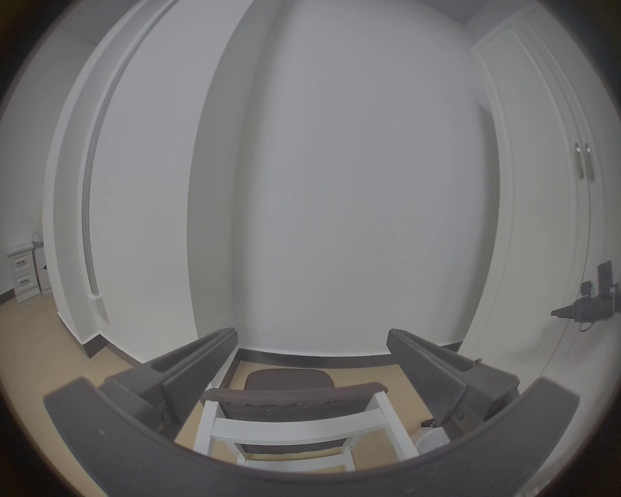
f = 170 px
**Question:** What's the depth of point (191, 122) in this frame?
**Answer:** 297mm

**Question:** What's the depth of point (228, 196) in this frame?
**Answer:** 537mm

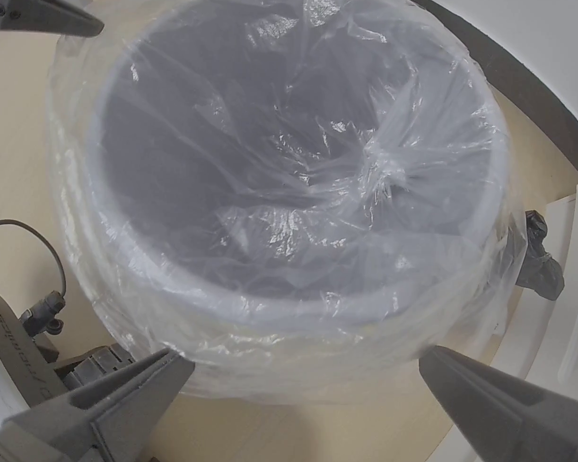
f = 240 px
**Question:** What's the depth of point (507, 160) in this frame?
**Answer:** 94mm

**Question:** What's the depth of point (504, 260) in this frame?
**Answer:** 221mm

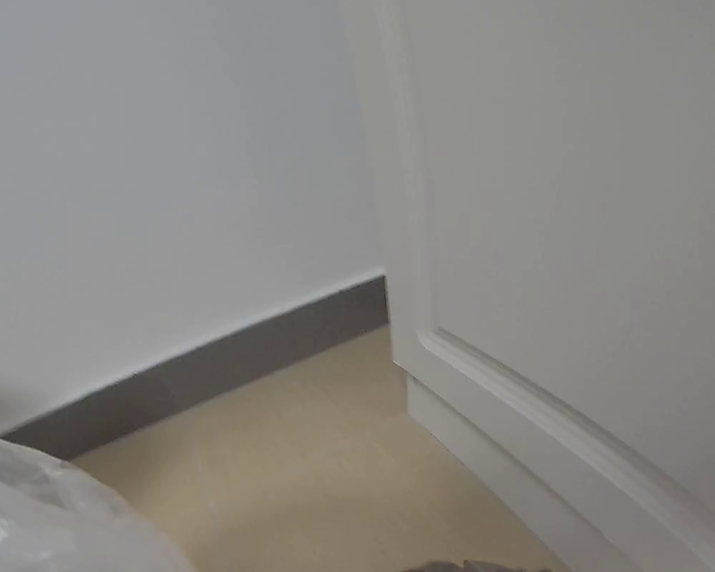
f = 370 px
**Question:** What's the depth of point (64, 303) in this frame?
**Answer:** 375mm

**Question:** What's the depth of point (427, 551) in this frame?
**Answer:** 272mm

